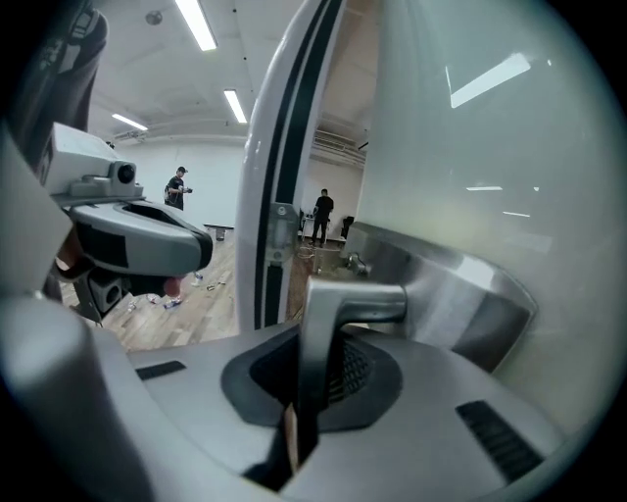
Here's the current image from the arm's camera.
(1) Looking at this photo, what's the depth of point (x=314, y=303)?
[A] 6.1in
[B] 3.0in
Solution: [B] 3.0in
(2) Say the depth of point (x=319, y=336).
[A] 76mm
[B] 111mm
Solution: [A] 76mm
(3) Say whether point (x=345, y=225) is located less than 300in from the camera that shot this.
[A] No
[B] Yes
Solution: [B] Yes
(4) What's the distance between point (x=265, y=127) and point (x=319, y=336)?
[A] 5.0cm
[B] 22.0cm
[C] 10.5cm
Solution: [B] 22.0cm
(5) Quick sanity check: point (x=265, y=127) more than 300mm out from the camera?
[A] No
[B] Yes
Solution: [A] No
